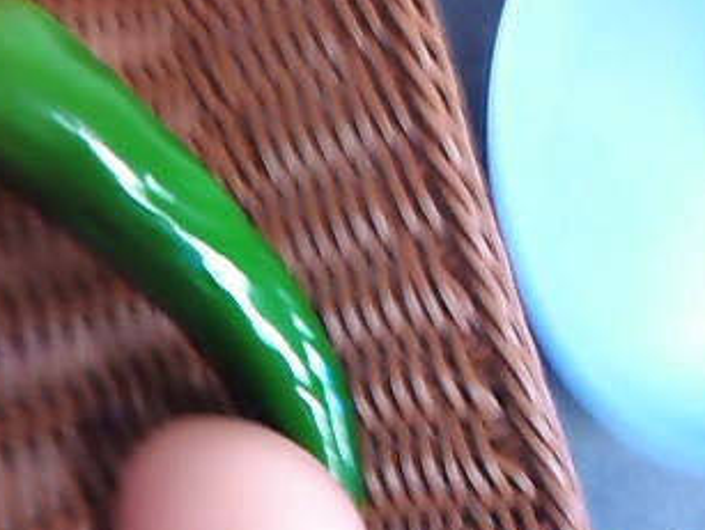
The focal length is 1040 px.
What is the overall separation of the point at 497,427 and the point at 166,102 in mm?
111

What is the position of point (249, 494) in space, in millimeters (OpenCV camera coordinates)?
(-20, 45, 205)

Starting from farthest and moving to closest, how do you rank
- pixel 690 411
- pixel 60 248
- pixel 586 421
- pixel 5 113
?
pixel 690 411
pixel 586 421
pixel 60 248
pixel 5 113

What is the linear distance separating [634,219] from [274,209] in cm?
16.9

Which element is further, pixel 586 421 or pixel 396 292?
pixel 586 421

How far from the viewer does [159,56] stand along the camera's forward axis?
10.21 inches

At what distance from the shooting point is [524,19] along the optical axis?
34.5cm

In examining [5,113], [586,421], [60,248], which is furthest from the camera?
[586,421]

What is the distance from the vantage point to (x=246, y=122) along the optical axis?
0.26 metres

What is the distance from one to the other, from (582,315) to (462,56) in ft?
0.31

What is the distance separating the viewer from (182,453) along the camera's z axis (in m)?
0.21

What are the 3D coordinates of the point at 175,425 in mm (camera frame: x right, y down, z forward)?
(-37, 34, 219)

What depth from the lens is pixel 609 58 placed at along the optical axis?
1.241 ft

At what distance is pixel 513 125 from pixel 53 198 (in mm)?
172

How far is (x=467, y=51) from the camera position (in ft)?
1.11

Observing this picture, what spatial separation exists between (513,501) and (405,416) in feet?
0.11

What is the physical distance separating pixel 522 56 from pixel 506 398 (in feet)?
0.48

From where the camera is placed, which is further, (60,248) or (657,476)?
(657,476)

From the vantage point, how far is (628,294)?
14.30 inches

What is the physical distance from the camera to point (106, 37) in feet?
0.83

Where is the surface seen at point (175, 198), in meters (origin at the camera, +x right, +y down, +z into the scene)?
(-0.035, -0.013, 0.214)

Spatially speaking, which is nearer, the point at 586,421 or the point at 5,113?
the point at 5,113

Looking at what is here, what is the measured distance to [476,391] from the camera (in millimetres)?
239
